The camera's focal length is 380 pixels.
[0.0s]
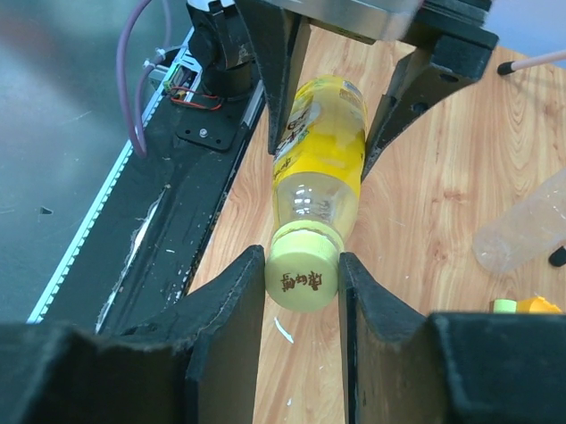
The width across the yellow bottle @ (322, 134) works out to 4 cm.
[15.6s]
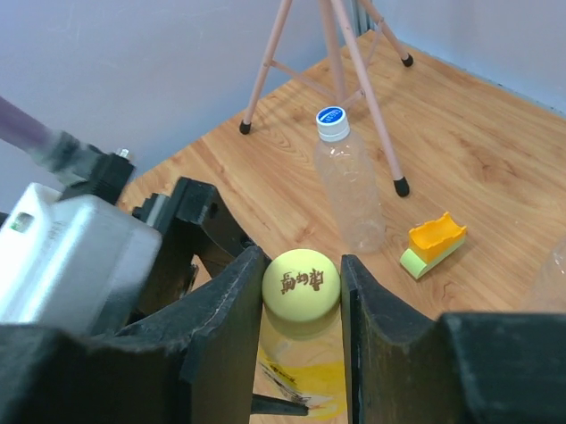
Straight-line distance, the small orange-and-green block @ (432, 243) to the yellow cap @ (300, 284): 33 cm.
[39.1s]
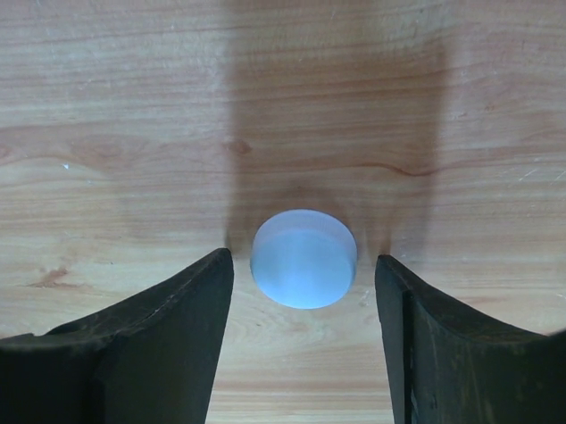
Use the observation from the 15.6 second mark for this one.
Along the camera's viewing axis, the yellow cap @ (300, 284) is 14 cm out.
